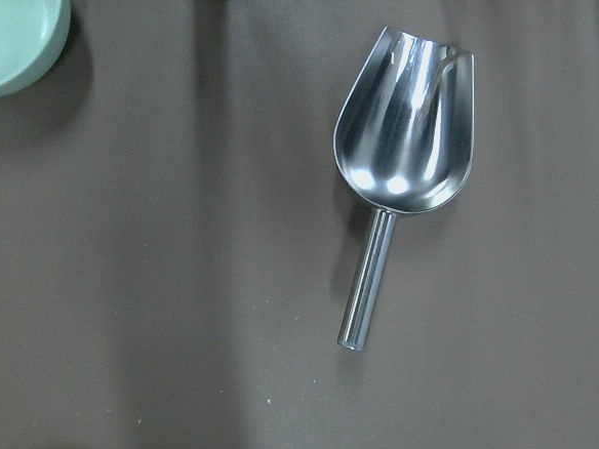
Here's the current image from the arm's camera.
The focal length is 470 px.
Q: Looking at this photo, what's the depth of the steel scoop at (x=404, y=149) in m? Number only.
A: 0.346
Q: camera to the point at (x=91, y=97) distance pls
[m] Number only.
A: 0.363
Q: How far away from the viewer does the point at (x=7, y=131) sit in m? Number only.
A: 0.361
